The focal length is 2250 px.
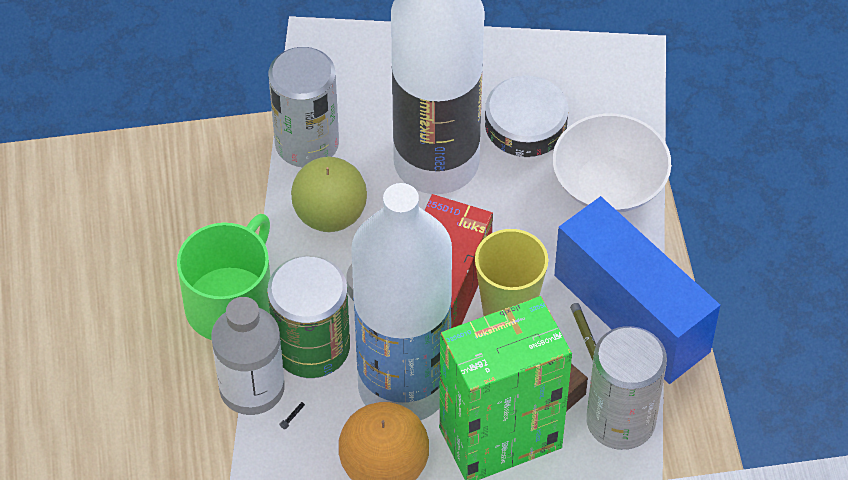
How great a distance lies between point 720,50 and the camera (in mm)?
3522

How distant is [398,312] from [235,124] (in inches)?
17.36

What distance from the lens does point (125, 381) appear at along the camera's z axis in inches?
85.08

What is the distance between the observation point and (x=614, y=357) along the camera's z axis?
2033 mm

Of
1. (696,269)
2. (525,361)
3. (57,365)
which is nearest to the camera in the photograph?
(525,361)

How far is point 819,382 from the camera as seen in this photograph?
318.8cm

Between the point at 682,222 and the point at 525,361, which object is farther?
the point at 682,222

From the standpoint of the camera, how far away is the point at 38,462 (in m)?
2.11

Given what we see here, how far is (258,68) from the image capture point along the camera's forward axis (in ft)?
11.49

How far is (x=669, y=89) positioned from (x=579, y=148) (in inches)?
47.69

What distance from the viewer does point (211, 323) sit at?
2.16 m

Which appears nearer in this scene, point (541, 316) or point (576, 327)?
point (541, 316)

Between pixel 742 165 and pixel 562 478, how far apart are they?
1.38 metres

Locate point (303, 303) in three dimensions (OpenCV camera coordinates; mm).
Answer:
(-111, 59, 2080)

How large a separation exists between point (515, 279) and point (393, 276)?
27.8 cm

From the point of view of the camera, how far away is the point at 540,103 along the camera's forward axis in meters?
2.30

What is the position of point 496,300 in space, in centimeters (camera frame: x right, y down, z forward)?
(6.8, 5.7, 212.4)
